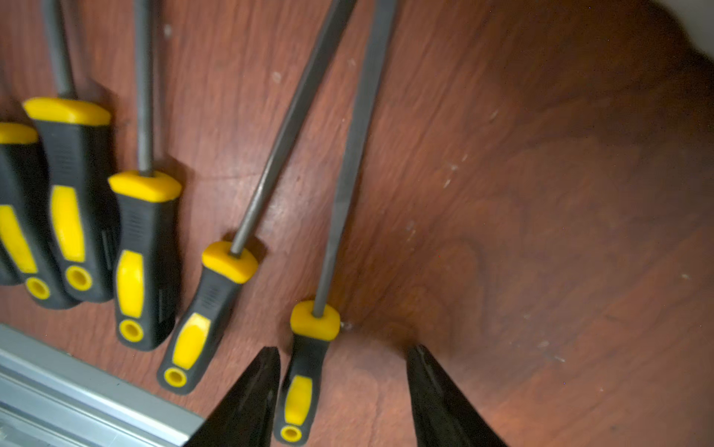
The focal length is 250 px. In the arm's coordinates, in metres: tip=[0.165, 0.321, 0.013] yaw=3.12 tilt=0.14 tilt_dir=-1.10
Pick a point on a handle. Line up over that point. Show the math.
Handle: pixel (227, 272)
Spot straight below the gripper: (349, 353)
Error right in the image ≈ -0.040 m
Error up in the image ≈ 0.037 m
Image right, in the arm's axes = (cos(yaw), sin(yaw)) = (cos(3.12), sin(3.12)) = (-1.000, 0.022)
Image up, in the arm's axes = (-sin(yaw), cos(yaw)) = (-0.022, -1.000)
Move = error right · image right + error up · image up = -0.040 · (-1.000, 0.022) + 0.037 · (-0.022, -1.000) = (0.039, -0.038) m
Target = tip + move = (0.165, 0.321) + (0.039, -0.038) = (0.204, 0.283) m
Length of the move = √(0.039² + (-0.038)²) = 0.054 m
Lined up before moving (within 0.02 m)? 0.054 ≥ 0.02, so no
